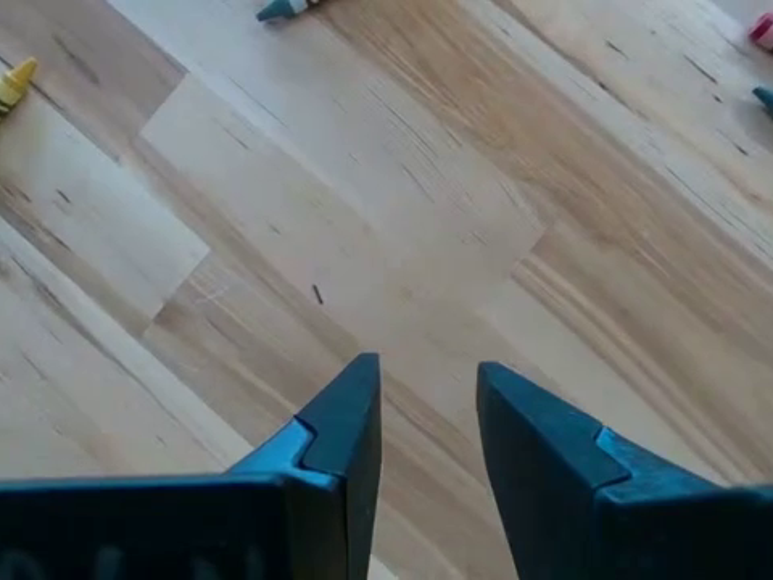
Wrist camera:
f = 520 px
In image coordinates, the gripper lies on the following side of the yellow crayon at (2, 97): right.
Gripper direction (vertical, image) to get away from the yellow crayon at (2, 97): down.
